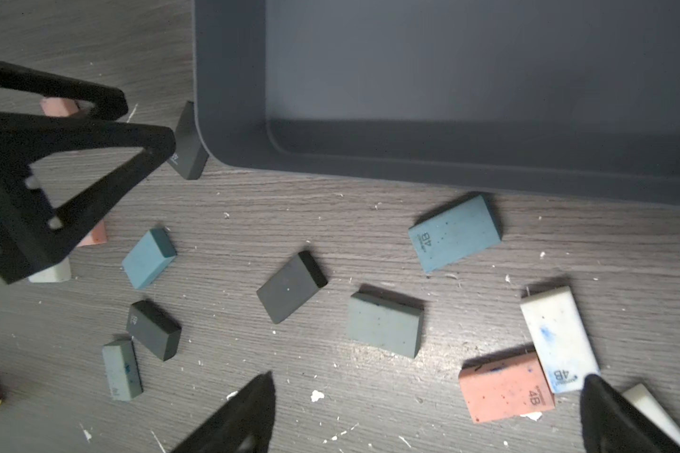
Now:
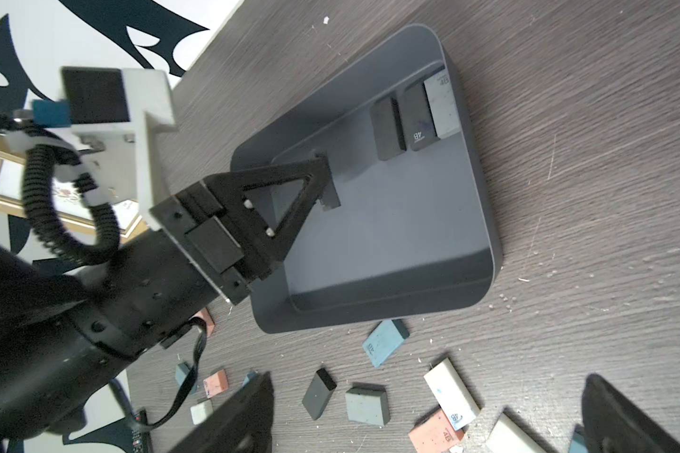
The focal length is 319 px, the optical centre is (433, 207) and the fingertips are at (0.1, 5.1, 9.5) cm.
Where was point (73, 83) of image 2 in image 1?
out of view
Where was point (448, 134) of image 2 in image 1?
out of view
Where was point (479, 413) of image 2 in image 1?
[601, 376]
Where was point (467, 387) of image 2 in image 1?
[588, 336]
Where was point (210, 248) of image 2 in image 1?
out of view
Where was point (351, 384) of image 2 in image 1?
[357, 285]
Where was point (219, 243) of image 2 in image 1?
out of view
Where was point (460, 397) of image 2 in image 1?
[582, 350]
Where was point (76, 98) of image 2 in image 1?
out of view
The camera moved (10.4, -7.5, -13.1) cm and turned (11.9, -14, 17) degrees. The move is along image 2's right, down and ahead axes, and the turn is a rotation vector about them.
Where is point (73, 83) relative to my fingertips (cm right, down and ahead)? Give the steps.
Same point in image 1: out of view, so can't triangulate
Estimated depth ≈ 16.6 cm
Right of the camera ≈ -18.9 cm
Down from the camera ≈ -6.1 cm
From the fingertips = (right, down, depth) - fingertips = (-18.9, -6.1, 16.6) - (0.1, 5.1, 9.5) = (-19.0, -11.2, 7.1) cm
Between the fingers? no
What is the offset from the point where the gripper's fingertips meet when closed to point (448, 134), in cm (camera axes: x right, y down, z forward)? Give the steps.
Same point in image 1: out of view, so can't triangulate
Estimated depth ≈ 24.8 cm
Right of the camera ≈ 1.1 cm
Down from the camera ≈ -5.3 cm
From the fingertips = (right, down, depth) - fingertips = (1.1, -5.3, 24.8) - (0.1, 5.1, 9.5) = (1.0, -10.4, 15.3) cm
Between the fingers? no
